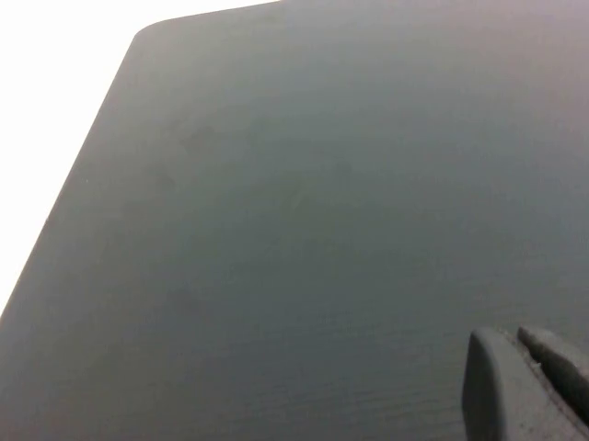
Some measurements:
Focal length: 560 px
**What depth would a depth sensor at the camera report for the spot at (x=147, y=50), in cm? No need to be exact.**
52 cm

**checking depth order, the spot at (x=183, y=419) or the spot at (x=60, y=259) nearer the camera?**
the spot at (x=183, y=419)

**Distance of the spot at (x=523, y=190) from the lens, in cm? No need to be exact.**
27 cm

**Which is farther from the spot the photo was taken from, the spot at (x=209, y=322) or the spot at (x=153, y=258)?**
the spot at (x=153, y=258)

